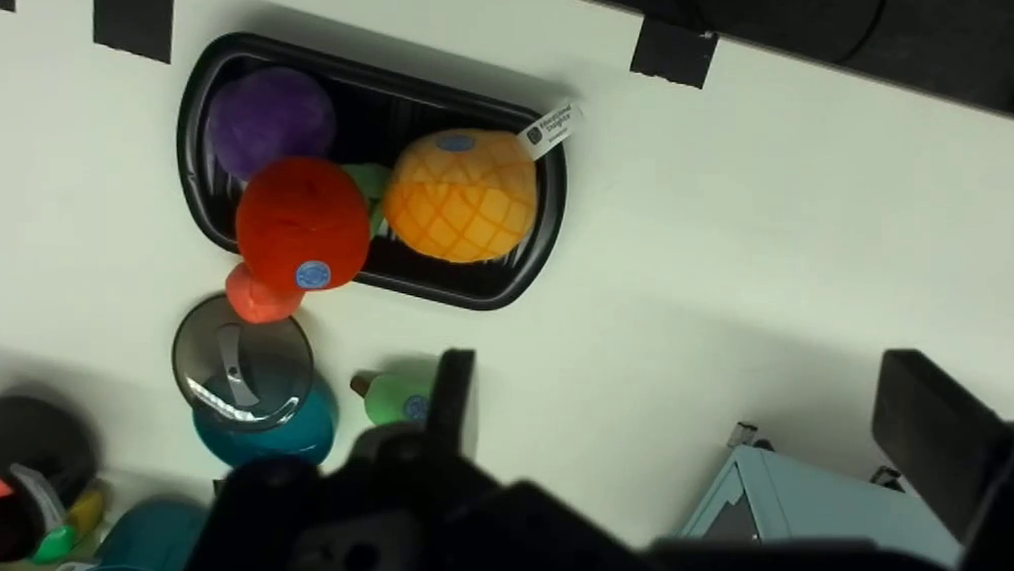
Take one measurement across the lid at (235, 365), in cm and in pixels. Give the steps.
Actual size: about 11.0 cm
Endpoints: (173, 343), (309, 392)
Size in the image = sqrt((309 - 173)^2 + (392 - 343)^2) = 145 px
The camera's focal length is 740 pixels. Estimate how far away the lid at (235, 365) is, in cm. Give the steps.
Depth = focal length * actual size / size in the image = 740 * 11.0 / 145 = 56.1 cm
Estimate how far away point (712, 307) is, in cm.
56.4
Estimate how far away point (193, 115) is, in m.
0.476
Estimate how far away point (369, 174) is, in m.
0.477
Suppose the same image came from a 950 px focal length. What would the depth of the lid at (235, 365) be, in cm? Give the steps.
Depth = focal length * actual size / size in the image = 950 * 11.0 / 145 = 72.1 cm
